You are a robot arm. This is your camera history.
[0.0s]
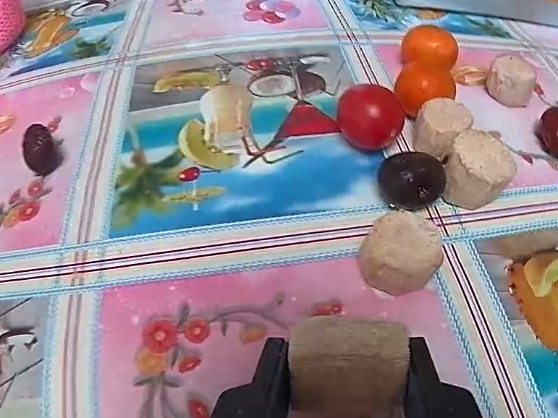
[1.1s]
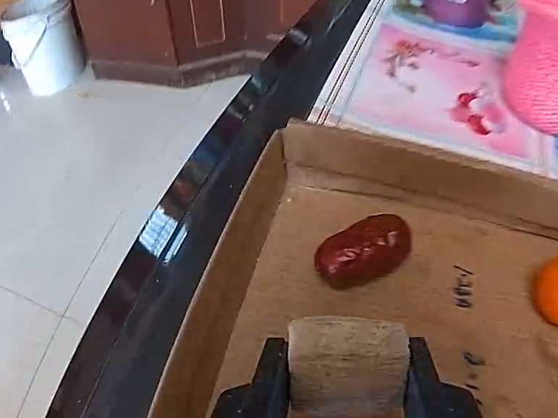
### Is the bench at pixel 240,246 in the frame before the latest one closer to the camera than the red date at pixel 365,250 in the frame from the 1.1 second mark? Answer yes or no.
Yes

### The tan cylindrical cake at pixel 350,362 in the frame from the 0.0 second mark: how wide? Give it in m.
0.03 m

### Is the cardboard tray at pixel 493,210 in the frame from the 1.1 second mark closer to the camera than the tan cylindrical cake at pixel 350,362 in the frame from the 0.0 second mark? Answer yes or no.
No

